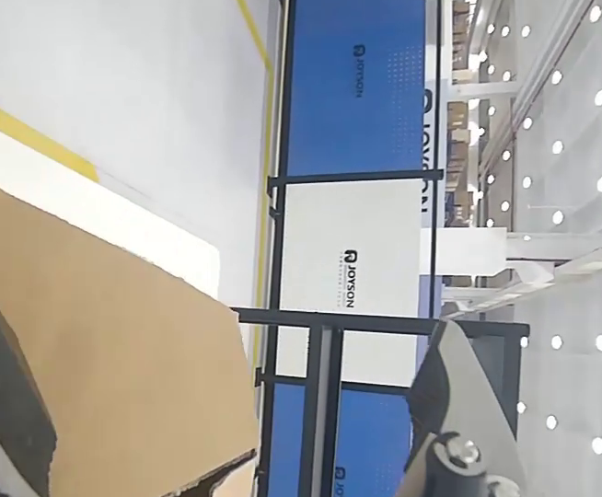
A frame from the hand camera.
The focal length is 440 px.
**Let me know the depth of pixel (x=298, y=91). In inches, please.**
131.2

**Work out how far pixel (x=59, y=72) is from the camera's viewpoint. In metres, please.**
1.211

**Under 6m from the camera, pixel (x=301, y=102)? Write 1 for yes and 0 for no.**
1

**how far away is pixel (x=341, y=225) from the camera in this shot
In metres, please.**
3.131

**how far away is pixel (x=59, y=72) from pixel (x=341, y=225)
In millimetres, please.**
2172

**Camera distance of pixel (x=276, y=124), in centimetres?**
332.0

